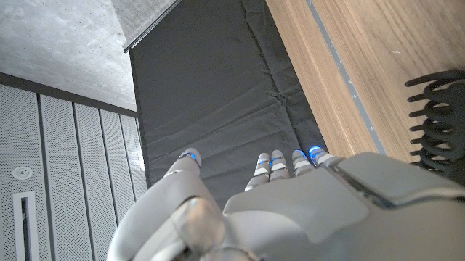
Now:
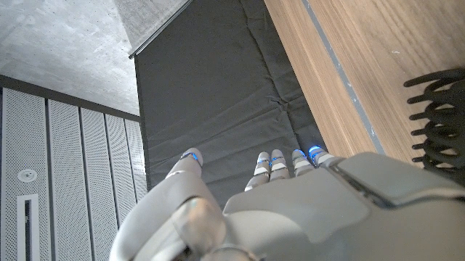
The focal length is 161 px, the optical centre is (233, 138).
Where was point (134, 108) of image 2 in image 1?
[129, 103]
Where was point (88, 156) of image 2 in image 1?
[84, 153]
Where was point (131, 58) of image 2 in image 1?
[126, 52]
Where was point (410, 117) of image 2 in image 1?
[410, 115]
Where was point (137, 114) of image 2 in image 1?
[133, 109]
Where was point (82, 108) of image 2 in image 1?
[76, 103]
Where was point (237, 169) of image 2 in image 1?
[236, 163]
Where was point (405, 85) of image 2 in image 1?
[406, 84]
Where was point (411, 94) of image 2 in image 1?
[411, 93]
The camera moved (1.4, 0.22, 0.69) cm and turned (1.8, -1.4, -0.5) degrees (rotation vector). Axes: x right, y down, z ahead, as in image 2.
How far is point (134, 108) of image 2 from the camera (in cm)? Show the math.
Same point in image 1: (129, 103)
Lens distortion: small
Without the rotation = (129, 103) rotated by (-1.8, 1.4, 0.5) degrees = (135, 108)
Disparity in x = 135 - 134 = 1 px, too small to triangulate
Depth by eye: about 175.1 cm
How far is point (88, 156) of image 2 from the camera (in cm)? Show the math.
Same point in image 1: (84, 153)
Lens distortion: small
Without the rotation = (84, 153) rotated by (-1.8, 1.4, 0.5) degrees = (91, 156)
Disparity in x = 91 - 88 = 3 px, too small to triangulate
Depth by eye: about 129.3 cm
